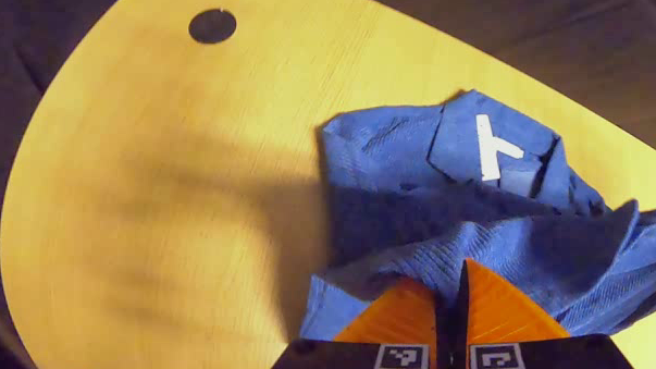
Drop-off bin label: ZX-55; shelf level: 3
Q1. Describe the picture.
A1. A gripper with orange fingers is at a crumpled blue cloth item lying on a rounded, light wooden surface.

Q2. Of the point seen at [494, 147] and the surface at [597, 368], which has the smaller depth? Tell me briefly.
A2. The surface at [597, 368] is the nearer one.

Q3. If you measured straight from the blue garment seen at [448, 200] to the point seen at [494, 147] with a ruler, what would you get in centimeters? Tell me briefly.
A3. Best guess: 10.6 centimeters.

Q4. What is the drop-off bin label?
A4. ZX-55

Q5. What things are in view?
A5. A blue cloth item with a white mark, a pale wooden surface with a dark hole, and a gripper with orange fingers are in view.

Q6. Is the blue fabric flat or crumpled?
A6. The blue fabric is crumpled.

Q7. Under 80 centimeters from the camera, the blue garment seen at [448, 200]? Return a boolean.
A7. True

